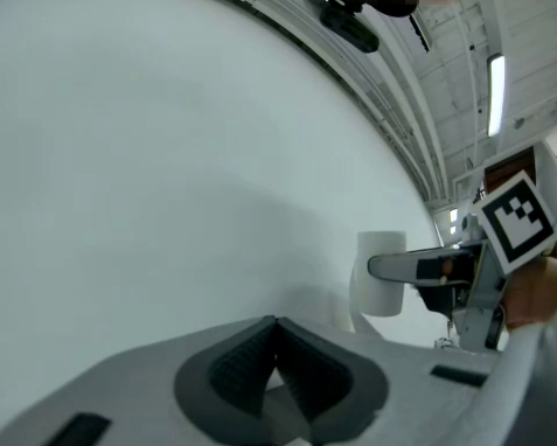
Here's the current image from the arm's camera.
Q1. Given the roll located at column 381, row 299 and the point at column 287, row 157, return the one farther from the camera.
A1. point at column 287, row 157

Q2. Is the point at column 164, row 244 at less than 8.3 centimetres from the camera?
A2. No.

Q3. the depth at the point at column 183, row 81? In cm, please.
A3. 25

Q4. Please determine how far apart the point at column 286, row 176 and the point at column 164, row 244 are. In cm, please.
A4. 24

